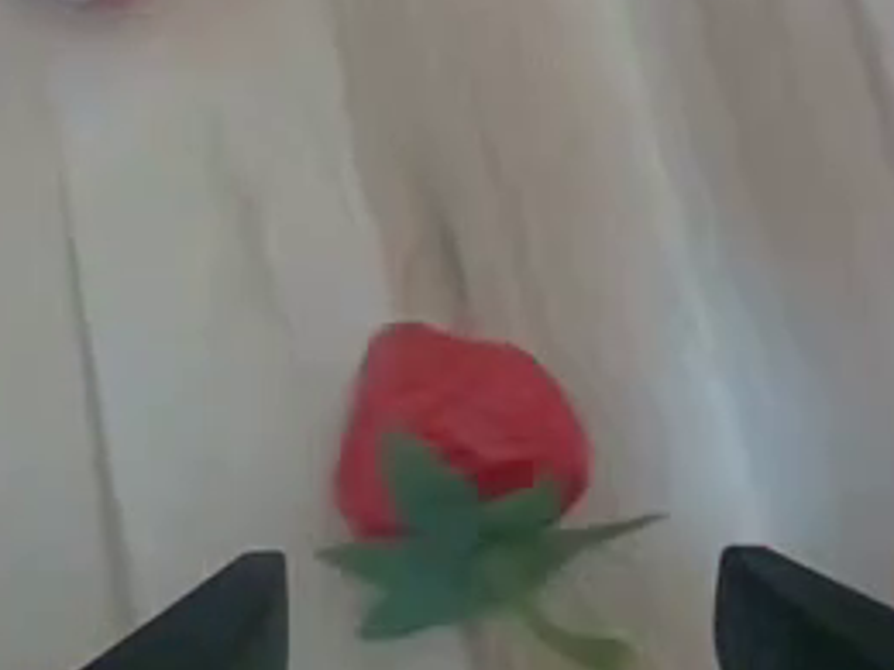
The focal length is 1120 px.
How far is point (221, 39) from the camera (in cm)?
17.3
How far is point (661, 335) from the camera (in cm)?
16.1
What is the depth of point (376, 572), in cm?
13.9
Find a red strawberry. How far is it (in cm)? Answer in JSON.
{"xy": [452, 389], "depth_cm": 13.3}
